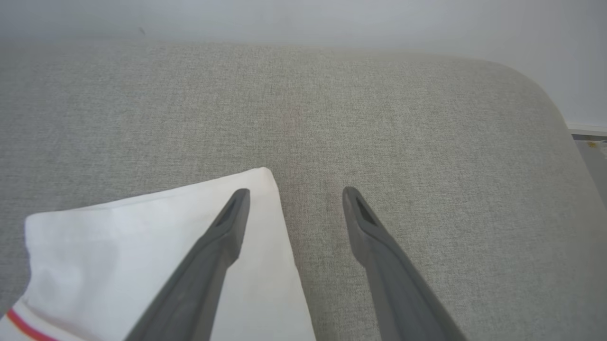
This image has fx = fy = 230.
I'd like the distance from the camera to the surface at (92, 126).
153 mm.
Checking: how far is the surface at (426, 250) from the surface at (316, 290)?
75 mm.
From this vantage point, how far off is the surface at (188, 105)?
168 mm.
How far away from the viewer does the surface at (113, 111) sit?
160 mm.
